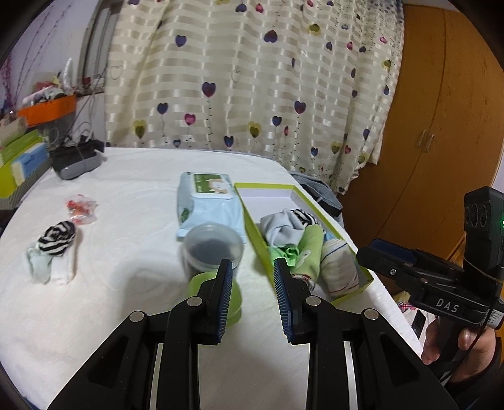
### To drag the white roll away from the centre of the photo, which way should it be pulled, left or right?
right

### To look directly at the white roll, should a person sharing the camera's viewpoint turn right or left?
right

